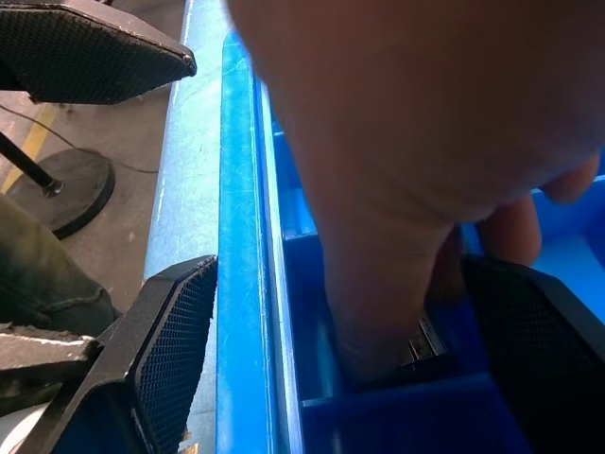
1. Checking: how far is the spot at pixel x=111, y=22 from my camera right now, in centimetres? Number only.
9.0
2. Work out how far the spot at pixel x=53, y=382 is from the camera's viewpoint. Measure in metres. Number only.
0.069
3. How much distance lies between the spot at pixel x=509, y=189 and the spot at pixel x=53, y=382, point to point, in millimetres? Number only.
87
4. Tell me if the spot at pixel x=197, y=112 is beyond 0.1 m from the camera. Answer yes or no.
Yes
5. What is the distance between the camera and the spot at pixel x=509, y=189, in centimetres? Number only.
6.1
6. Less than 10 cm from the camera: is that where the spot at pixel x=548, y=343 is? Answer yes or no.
Yes
